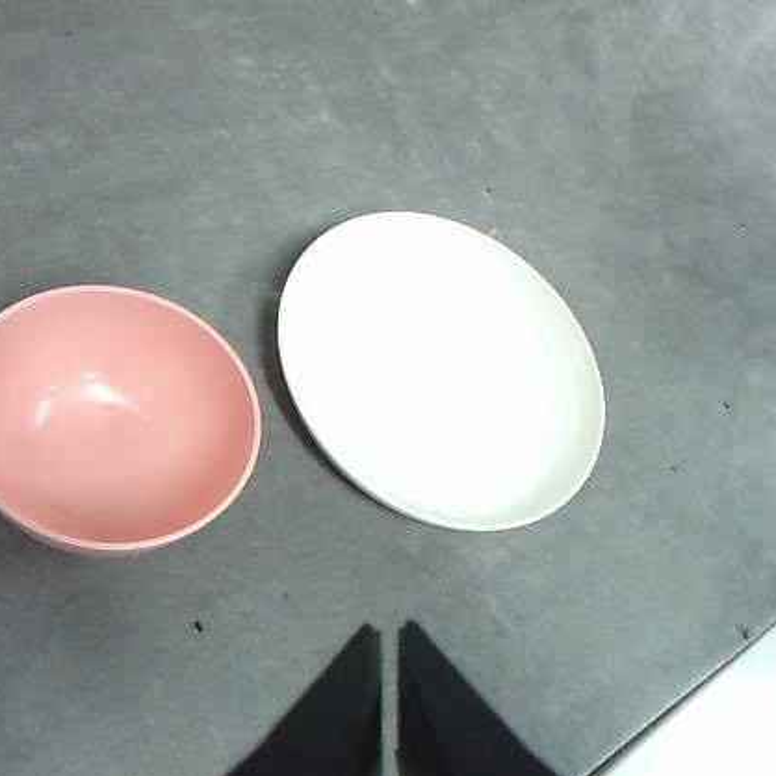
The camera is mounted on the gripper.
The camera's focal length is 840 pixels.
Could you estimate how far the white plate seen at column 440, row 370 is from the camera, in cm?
48.8
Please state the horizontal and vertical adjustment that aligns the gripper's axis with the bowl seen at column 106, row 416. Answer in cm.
left: 13.5, down: 5.6
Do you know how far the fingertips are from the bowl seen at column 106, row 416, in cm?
31.0
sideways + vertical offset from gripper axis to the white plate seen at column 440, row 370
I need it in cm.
right: 2.8, down: 5.8
